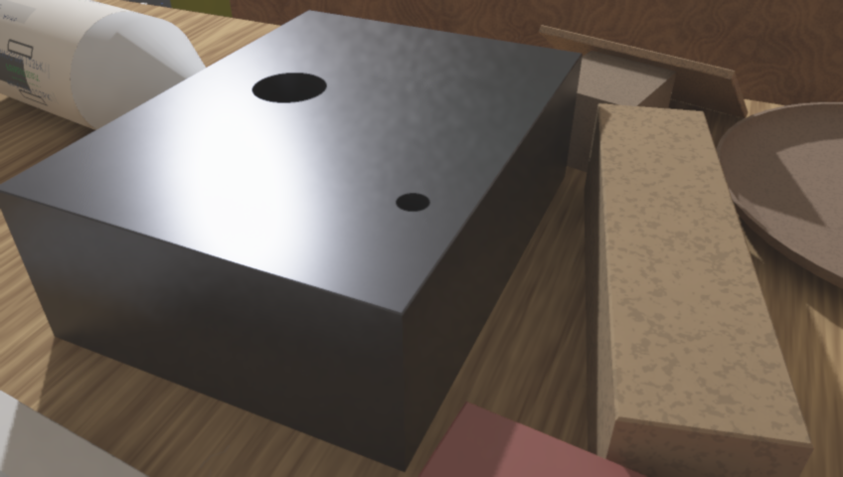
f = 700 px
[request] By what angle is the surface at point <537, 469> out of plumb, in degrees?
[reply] 90
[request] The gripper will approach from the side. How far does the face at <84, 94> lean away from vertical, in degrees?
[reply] 6
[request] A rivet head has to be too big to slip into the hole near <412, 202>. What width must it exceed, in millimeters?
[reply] 11
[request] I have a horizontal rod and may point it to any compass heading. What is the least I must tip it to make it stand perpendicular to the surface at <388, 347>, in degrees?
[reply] 0
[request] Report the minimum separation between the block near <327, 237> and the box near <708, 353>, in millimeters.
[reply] 12
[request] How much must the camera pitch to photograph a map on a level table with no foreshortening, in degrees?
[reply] 54
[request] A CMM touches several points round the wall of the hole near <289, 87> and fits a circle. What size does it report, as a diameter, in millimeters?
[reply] 32
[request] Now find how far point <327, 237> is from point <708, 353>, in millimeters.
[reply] 115
